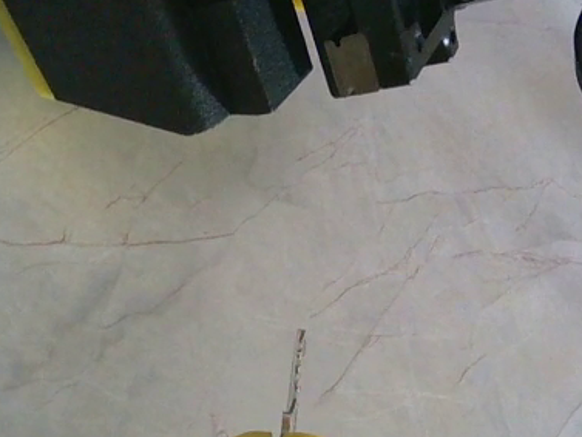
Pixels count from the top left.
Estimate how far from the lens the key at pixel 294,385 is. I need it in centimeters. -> about 15.6 centimeters
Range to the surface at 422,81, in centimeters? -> about 23.9 centimeters
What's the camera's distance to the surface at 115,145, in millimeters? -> about 155 millimeters
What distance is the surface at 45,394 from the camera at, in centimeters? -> about 12.3 centimeters
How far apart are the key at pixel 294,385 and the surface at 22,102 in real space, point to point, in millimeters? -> about 98 millimeters
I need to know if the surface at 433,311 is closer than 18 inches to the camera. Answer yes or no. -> yes
